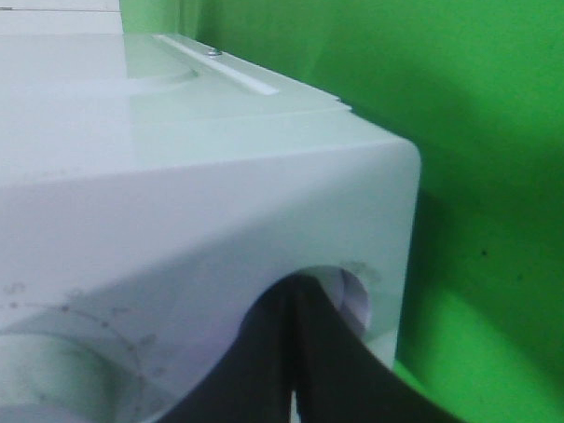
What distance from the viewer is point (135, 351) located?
0.316 ft

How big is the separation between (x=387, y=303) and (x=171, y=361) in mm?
58

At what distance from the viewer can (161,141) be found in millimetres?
98

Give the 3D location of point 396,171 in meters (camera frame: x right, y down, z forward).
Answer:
(0.027, -0.010, 0.112)

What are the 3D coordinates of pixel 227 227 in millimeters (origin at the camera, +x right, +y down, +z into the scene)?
(-11, 3, 96)

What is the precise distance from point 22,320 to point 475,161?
0.101m

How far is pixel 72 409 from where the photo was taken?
0.081 meters

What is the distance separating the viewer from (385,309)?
128 millimetres

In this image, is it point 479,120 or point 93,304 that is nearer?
point 93,304

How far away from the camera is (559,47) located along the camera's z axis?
9.0cm

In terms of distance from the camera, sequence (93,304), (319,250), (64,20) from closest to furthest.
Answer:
(93,304) < (319,250) < (64,20)

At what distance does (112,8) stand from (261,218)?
72.5cm

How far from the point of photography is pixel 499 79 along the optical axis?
10.4cm

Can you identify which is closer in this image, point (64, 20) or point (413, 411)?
point (413, 411)

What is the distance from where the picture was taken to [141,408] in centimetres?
10.2

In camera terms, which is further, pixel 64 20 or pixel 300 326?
pixel 64 20

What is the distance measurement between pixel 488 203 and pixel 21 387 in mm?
101

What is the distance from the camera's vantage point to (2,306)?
0.082m

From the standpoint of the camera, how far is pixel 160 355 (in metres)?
0.100

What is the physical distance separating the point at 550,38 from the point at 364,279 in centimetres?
6.6

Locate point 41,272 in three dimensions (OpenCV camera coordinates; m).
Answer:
(-0.042, 0.011, 0.083)

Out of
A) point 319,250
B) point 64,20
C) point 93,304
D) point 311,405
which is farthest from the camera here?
point 64,20
